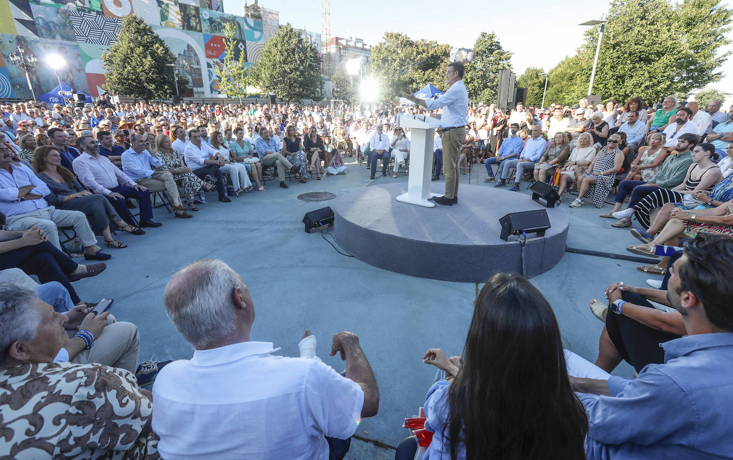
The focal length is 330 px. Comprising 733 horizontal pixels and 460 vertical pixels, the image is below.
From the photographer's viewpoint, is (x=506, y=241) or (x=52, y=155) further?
(x=52, y=155)

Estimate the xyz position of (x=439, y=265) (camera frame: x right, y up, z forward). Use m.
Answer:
(0.79, -0.38, 3.53)

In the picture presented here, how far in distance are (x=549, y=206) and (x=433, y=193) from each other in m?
1.73

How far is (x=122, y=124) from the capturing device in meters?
9.13

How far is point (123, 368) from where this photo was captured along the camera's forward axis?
204cm

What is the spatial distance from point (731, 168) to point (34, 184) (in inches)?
325

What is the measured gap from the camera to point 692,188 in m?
4.36

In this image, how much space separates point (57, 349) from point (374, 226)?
301 cm

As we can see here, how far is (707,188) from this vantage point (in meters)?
4.17

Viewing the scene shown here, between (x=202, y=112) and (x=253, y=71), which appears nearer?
(x=202, y=112)

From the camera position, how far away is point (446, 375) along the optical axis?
5.75 feet

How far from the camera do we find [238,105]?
2986 cm

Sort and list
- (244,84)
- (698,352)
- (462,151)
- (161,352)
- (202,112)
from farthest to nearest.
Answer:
(244,84) > (202,112) > (462,151) > (161,352) > (698,352)

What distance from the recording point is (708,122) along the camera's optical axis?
21.6 feet

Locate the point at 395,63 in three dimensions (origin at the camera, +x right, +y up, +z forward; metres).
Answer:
(3.51, 20.15, 39.47)

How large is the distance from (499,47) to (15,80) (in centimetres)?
4102

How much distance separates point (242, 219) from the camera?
5.59 meters

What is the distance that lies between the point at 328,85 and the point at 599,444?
5603 cm

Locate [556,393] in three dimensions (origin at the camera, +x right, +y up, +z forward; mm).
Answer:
(549, -471, 944)

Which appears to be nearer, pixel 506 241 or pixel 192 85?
pixel 506 241

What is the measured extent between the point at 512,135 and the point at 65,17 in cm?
4152

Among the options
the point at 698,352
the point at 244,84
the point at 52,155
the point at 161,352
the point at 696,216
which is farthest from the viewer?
the point at 244,84

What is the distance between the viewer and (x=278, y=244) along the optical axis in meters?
4.54
